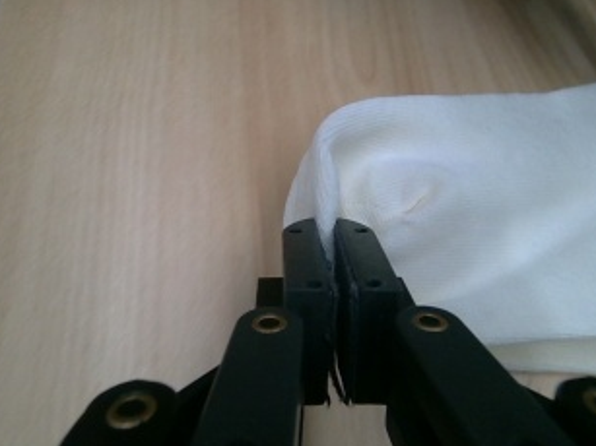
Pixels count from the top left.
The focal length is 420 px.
> how far away is pixel x=554, y=57 from the camera in this shot
[millimetres]
165
> Can you tell how far pixel x=585, y=247 is from the camera, in millimetres?
118
> What depth would a depth sensor at the camera report for pixel x=92, y=381, in millimetres?
97
> How far away does pixel x=567, y=272 sit from the point where this was shot, in millimetres?
113
> Based on this photo, what's the distance between pixel x=92, y=381 and pixel x=404, y=191, in millimetres?
93
> Give the depth of pixel x=185, y=293 relative to the camera. [millimetres]
109
